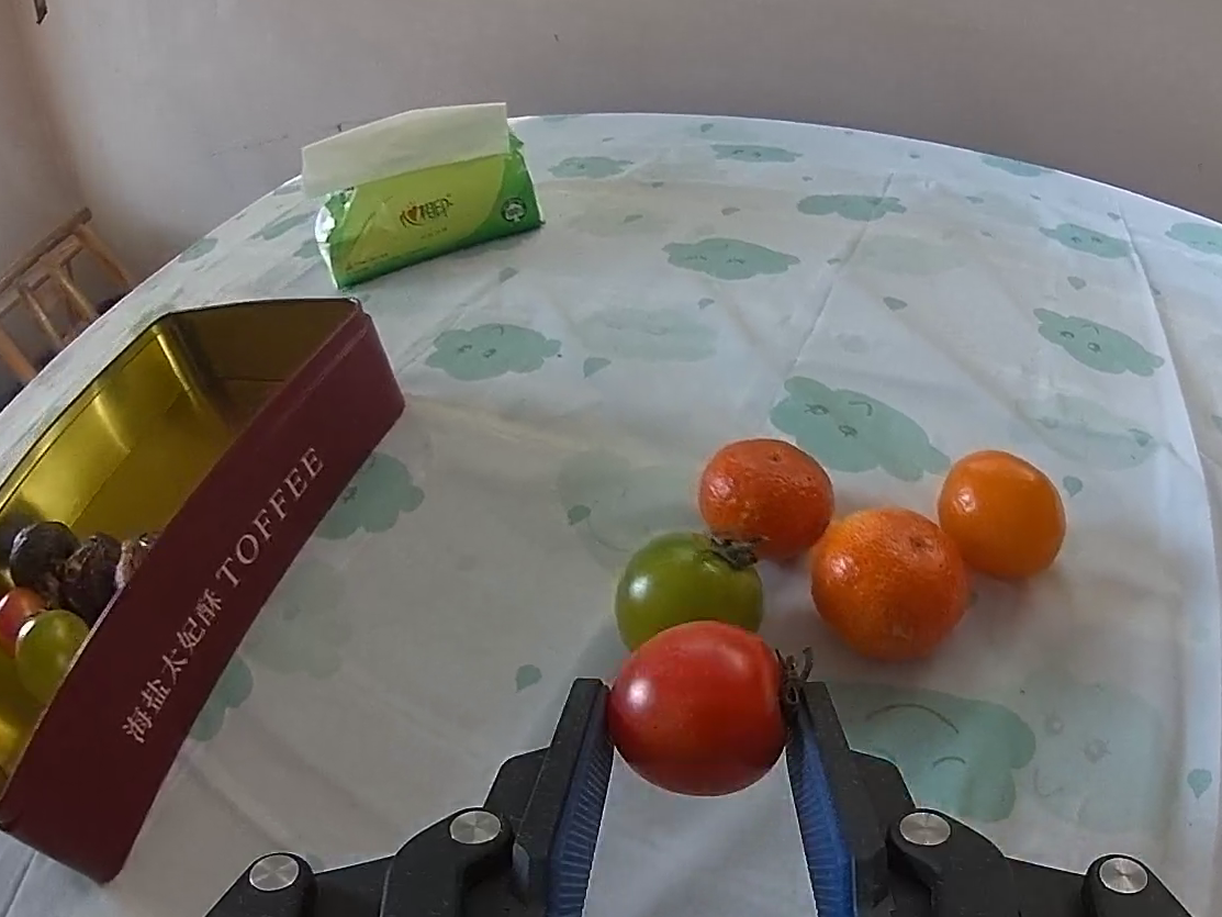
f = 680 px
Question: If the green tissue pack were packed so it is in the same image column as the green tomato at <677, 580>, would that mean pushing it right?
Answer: yes

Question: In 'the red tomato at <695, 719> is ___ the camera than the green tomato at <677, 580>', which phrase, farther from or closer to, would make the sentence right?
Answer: closer to

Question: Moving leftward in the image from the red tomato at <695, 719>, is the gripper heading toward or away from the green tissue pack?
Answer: toward

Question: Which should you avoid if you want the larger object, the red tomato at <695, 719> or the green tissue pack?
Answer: the red tomato

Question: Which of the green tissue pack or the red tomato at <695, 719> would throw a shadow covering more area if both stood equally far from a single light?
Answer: the green tissue pack

